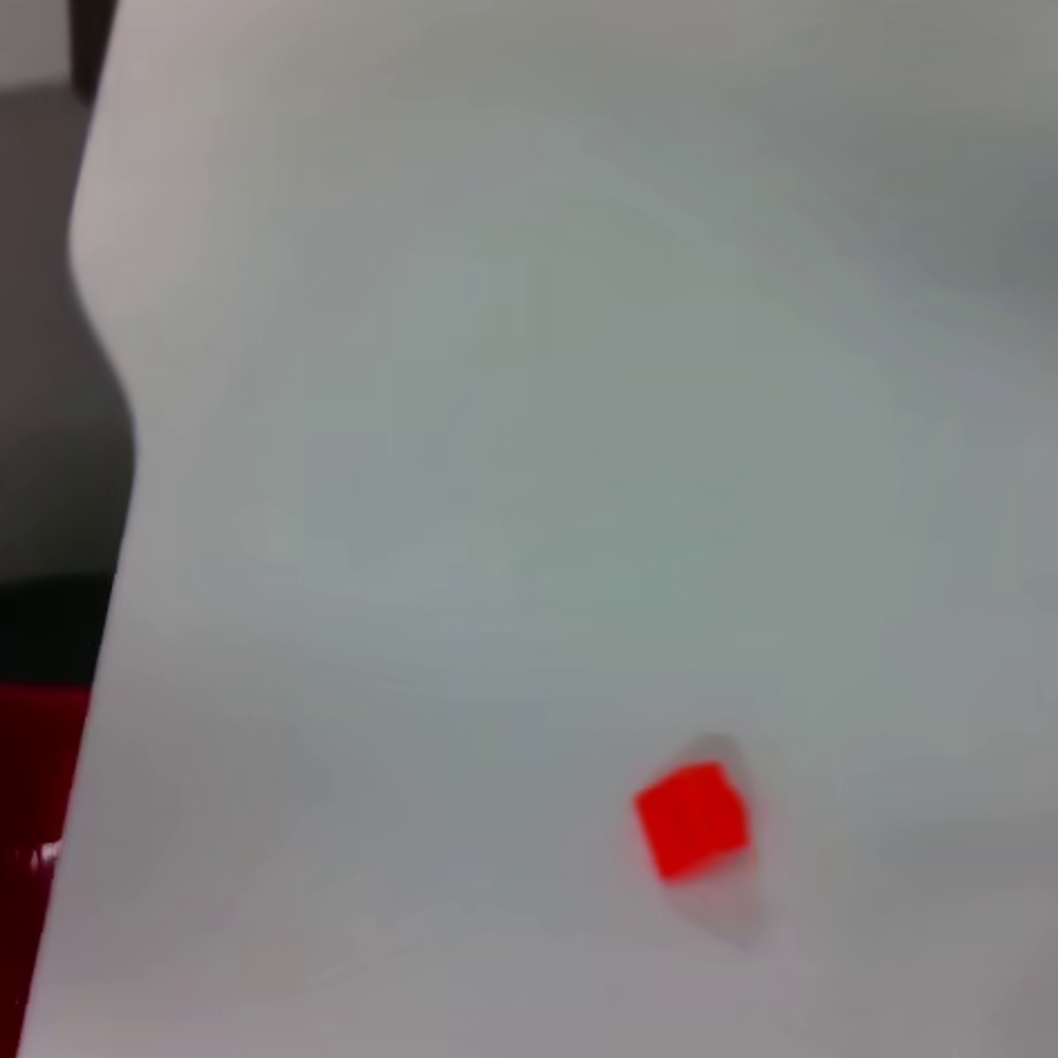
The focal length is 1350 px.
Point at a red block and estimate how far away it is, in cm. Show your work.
Location: (693, 812)
Edge pixels: (648, 841), (738, 795)
Apparent size = sqrt((738 - 648)^2 + (841 - 795)^2) = 101 px
True size ≈ 1.8 cm
Distance = focal length * true size / apparent size = 1350 * 1.8 / 101 = 24.1 cm
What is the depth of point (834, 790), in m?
0.248
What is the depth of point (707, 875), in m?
0.243
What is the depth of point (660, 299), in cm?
28.7
